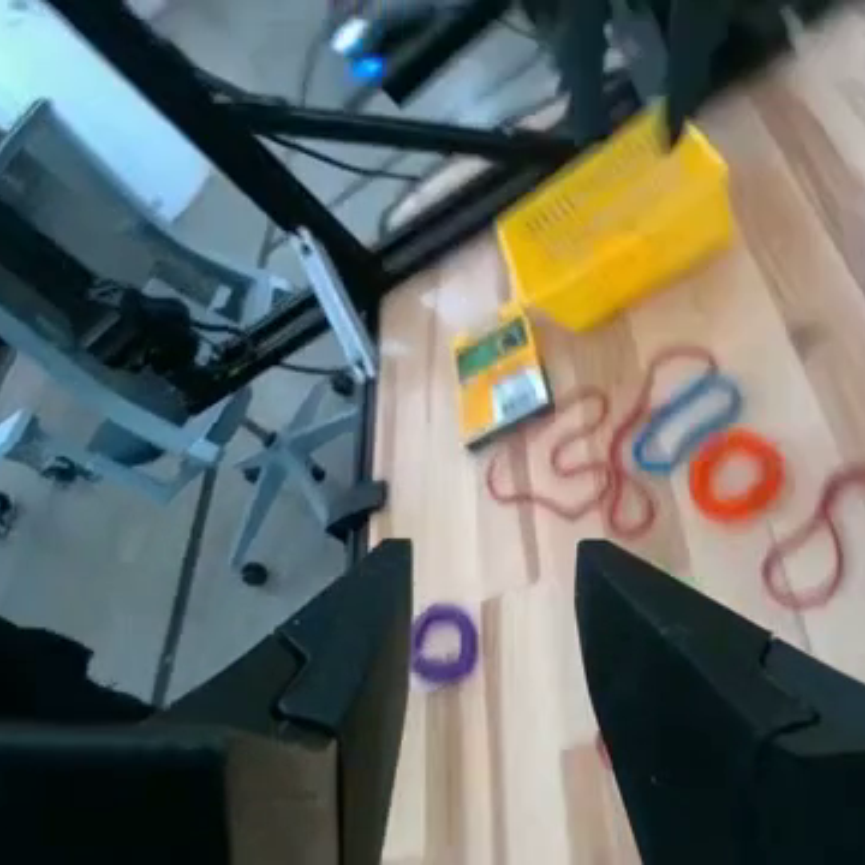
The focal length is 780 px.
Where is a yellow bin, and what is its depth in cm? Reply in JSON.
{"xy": [604, 195], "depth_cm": 58.9}
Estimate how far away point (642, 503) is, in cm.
45.2
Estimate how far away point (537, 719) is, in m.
0.419
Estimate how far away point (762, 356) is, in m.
0.454
